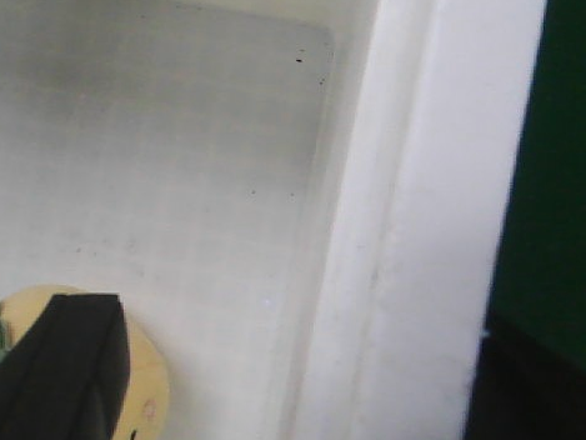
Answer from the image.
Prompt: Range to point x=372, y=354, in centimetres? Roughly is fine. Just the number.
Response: 9

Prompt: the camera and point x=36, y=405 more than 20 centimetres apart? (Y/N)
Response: N.

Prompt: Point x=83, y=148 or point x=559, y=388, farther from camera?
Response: point x=83, y=148

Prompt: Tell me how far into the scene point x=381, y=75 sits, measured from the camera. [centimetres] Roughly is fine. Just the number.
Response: 10

